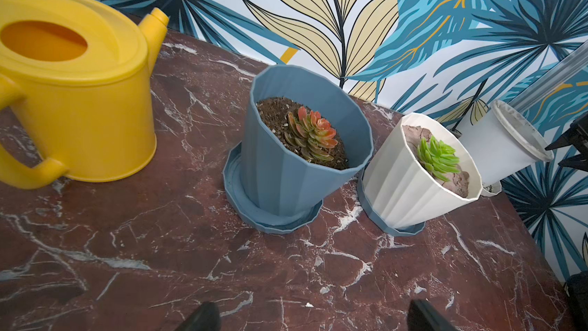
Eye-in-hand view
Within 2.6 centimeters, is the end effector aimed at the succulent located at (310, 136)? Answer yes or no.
yes
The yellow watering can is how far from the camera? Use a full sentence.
The camera sees the yellow watering can at a depth of 15.4 centimeters.
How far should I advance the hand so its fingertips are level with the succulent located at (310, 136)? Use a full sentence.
The succulent located at (310, 136) lies ahead of the gripper tips, along the gripper axis, by 17.5 centimeters.
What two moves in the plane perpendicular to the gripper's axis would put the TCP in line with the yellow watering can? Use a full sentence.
Relative to where the gripper currently aims, the yellow watering can lies 16.4 centimeters to the left and 6.8 centimeters up.
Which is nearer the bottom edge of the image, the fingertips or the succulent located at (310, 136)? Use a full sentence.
The fingertips are closer to the bottom edge than the succulent located at (310, 136).
